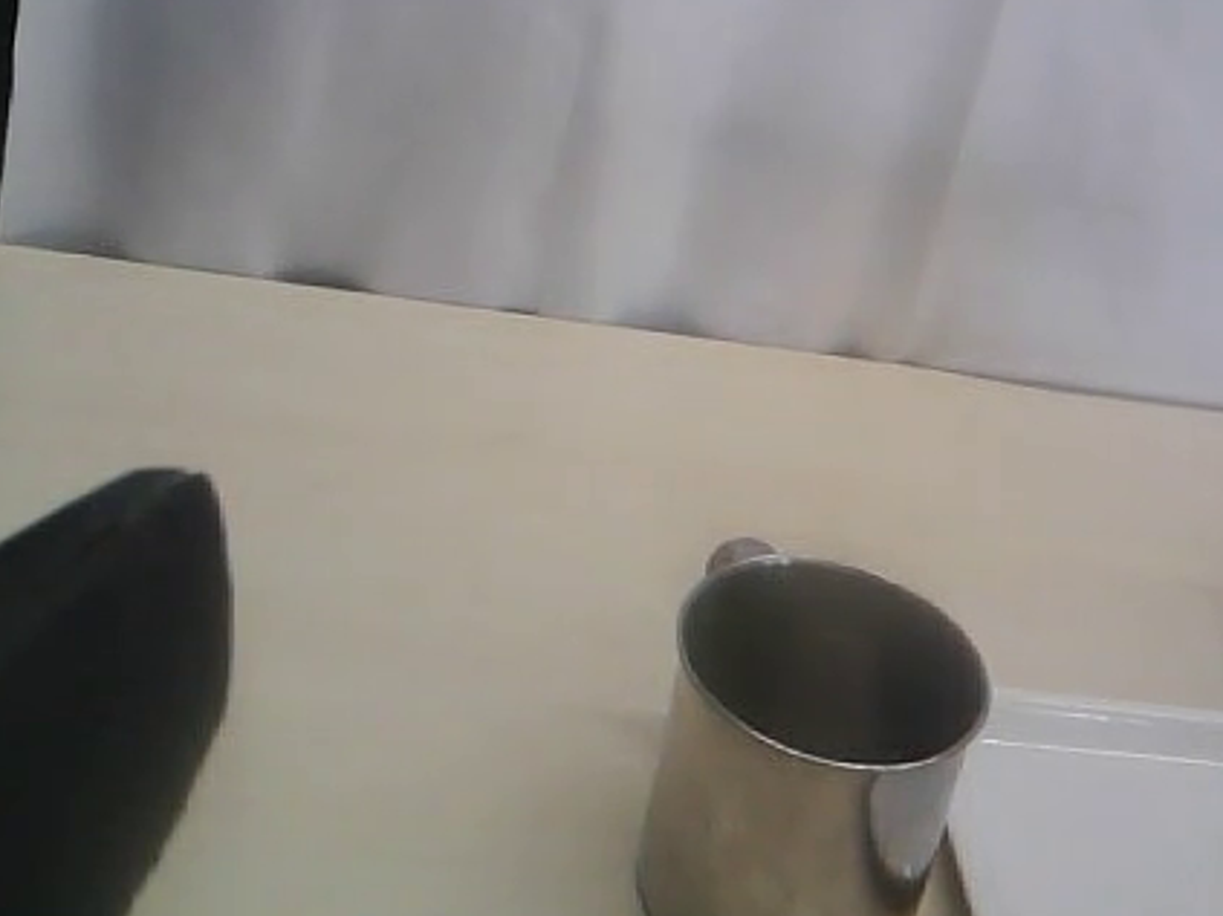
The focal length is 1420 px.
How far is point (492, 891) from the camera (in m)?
0.37
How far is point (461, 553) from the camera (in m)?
0.51
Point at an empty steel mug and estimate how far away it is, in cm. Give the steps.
Location: (813, 778)
Opposite edges: (663, 733), (944, 833)
Apparent size = sqrt((944 - 663)^2 + (833 - 733)^2) = 298 px
Real size ≈ 7.4 cm
Distance = focal length * real size / apparent size = 1420 * 7.4 / 298 = 35.3 cm
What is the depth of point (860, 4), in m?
0.65
